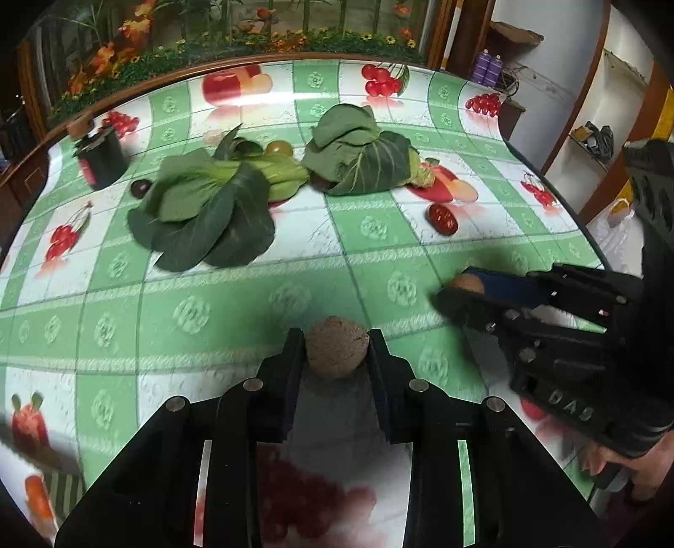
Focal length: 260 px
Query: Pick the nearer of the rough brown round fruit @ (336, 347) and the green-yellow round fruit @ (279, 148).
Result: It looks like the rough brown round fruit is nearer.
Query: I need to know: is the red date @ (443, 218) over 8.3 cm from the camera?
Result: yes
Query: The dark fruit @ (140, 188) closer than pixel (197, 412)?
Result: no
